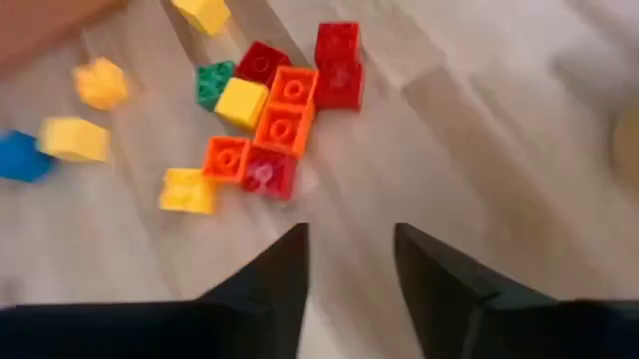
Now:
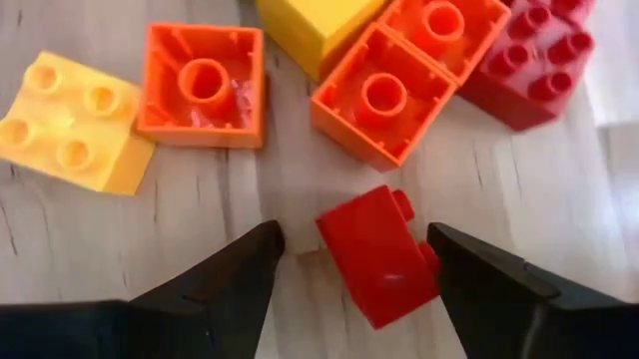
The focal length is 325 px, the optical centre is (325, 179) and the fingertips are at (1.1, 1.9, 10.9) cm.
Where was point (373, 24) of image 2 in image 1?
[265, 106]
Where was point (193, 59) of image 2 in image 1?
[221, 151]
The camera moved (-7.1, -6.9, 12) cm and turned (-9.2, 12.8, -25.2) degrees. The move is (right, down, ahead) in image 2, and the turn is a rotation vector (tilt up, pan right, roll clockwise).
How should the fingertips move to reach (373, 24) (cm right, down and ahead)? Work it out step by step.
Match in image 1: (265, 106)
Lens distortion: small
With the camera's turn undone = (265, 106) rotated by (9.2, -12.8, 25.2) degrees = (237, 6)
Parallax in x = 237 − 373 = -136 px
Pixels from centre = 237 − 325 = -88 px
Depth = (focal length × move right − pixels from centre × move ahead) ÷ parallax = (325 × (-7.1) − (-88) × 12) ÷ (-136) = (-2307.5 − (-1056)) ÷ (-136) = -1251.5 ÷ (-136) = 9.2 cm
Right of the camera = (x − centre x) × depth ÷ focal length = (373 − 325) × 9.2 ÷ 325 = 1.4 cm
Down from the camera = (y − centre y) × depth ÷ focal length = (24 − 179) × 9.2 ÷ 325 = -4.4 cm
Offset = (right, down, depth) − fingertips = (1.4, -4.4, 9.2) − (1.1, 1.9, 10.9) = (0.3, -6.3, -1.7) cm
Between the fingers? no
